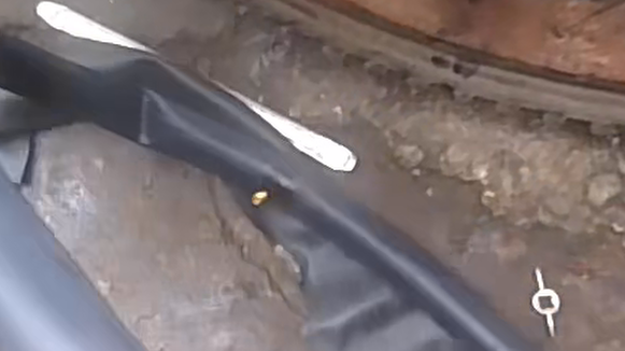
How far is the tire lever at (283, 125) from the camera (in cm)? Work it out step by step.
Opposite edges: (37, 4), (355, 166)
True size ≈ 27.9 cm
Apparent size = sqrt((355 - 37)^2 + (166 - 4)^2) = 357 px
Focal length ≈ 790 px
Depth = focal length * true size / apparent size = 790 * 27.9 / 357 = 61.7 cm
